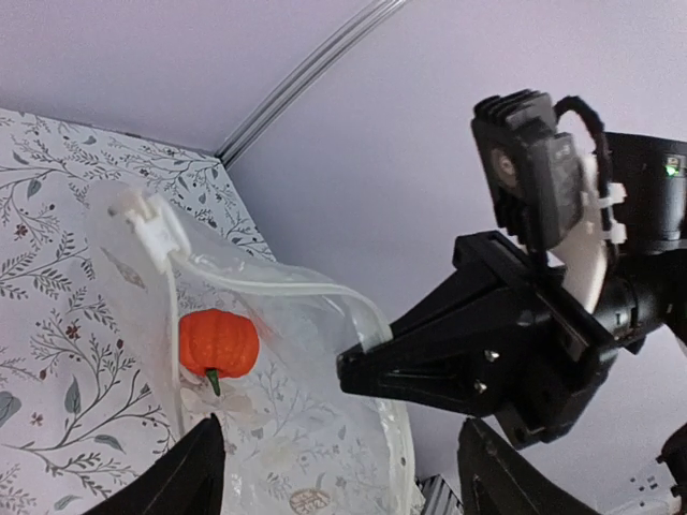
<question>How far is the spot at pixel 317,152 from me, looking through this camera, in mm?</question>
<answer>628 millimeters.</answer>
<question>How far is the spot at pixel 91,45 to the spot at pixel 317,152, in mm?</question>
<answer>408 millimeters.</answer>
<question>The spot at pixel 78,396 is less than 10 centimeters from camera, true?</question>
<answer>No.</answer>
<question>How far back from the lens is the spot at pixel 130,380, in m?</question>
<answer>0.27 meters.</answer>
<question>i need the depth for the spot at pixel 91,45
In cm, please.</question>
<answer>33 centimeters.</answer>
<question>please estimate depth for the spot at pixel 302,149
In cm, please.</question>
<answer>64 centimeters.</answer>
